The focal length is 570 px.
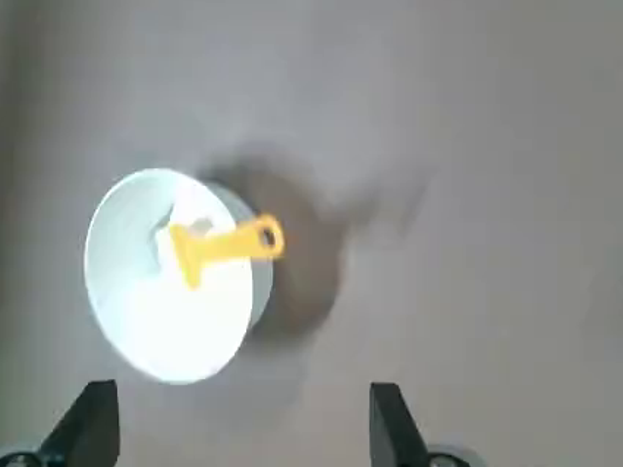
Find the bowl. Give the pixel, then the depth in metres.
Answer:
[172, 278], 0.352 metres

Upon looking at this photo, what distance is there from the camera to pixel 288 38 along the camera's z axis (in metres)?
0.311

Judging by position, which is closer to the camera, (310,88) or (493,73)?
(493,73)

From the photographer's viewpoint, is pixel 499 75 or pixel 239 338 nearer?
pixel 499 75

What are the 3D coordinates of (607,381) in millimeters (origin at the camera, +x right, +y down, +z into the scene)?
(135, 67, 271)

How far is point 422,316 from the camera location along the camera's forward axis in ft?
0.995

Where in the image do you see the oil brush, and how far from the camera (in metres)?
(225,242), 0.292 metres

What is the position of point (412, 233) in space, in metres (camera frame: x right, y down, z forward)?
(0.052, 0.000, 0.299)

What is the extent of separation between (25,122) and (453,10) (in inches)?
12.41

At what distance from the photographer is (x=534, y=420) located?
287 millimetres

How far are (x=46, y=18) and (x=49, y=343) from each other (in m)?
0.244

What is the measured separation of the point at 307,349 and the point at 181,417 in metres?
0.113

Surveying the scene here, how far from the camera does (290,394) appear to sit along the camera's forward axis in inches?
13.56

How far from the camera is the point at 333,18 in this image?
29.8cm

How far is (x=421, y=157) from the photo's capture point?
0.954 ft

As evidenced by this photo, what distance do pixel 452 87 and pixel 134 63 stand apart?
0.672 feet

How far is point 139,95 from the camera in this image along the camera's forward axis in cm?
36.0

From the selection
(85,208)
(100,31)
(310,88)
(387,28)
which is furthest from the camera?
(85,208)

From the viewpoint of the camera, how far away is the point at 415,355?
308 mm
